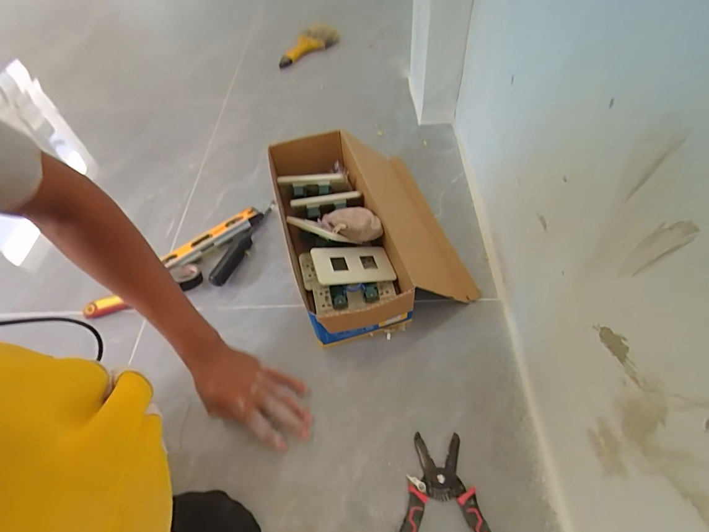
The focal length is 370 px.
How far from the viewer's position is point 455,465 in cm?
42.7

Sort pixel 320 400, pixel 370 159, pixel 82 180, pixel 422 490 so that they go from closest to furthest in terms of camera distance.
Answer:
1. pixel 82 180
2. pixel 422 490
3. pixel 320 400
4. pixel 370 159

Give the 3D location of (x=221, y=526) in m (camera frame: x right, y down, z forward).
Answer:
(-0.144, 0.281, 0.400)

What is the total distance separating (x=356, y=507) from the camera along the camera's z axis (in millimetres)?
413

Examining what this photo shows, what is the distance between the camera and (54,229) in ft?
1.19

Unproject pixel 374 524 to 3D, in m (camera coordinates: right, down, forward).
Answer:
(0.021, 0.280, 0.402)

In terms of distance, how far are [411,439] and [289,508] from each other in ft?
0.52

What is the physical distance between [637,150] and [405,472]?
391 millimetres

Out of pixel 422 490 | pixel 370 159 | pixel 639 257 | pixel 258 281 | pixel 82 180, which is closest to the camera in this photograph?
pixel 639 257

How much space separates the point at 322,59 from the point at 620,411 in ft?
3.55

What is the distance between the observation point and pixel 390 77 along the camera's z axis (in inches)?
41.60

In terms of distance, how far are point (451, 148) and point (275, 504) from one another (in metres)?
0.68

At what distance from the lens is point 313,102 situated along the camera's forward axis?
39.99 inches

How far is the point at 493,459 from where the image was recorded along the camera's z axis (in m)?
0.43

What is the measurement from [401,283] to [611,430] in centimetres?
29.9

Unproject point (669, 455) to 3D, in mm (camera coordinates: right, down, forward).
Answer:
(214, 129, 251)

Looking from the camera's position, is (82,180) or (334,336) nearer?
(82,180)

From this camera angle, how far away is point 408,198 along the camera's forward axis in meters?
0.67

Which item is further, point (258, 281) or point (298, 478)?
point (258, 281)

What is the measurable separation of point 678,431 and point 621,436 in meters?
0.07

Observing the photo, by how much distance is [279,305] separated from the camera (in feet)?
1.87

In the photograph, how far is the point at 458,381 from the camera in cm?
49.1

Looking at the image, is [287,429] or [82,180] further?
[287,429]
